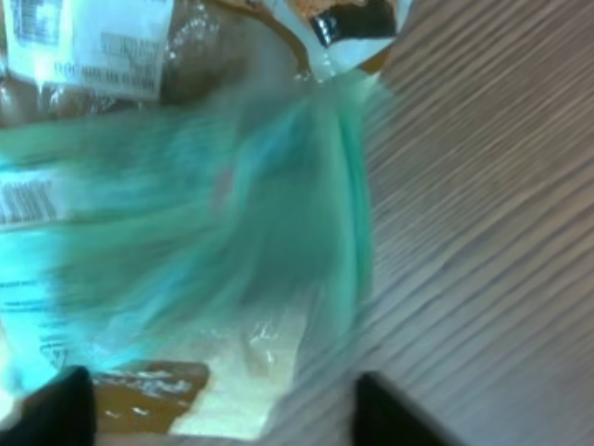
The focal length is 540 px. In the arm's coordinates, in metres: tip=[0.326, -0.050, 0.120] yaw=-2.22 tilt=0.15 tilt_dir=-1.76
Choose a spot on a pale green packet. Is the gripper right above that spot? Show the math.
Pale green packet: at (160, 218)
Going straight down, the gripper lands at: (192, 210)
Error right in the picture ≈ -0.010 m
Error up in the picture ≈ -0.001 m
Picture right, in the arm's axes = (cos(yaw), sin(yaw)) = (cos(-2.22), sin(-2.22)) = (-0.605, -0.797)
Picture up, in the arm's axes = (-sin(yaw), cos(yaw)) = (0.797, -0.605)
Move = error right · picture right + error up · picture up = -0.010 · (-0.605, -0.797) + (-0.001) · (0.797, -0.605) = (0.005, 0.009) m
Target = tip + move = (0.326, -0.050) + (0.005, 0.009) = (0.331, -0.041) m
Length of the move = √(0.005² + 0.009²) = 0.010 m
Lined up (within 0.02 m)? 0.010 < 0.02, so yes
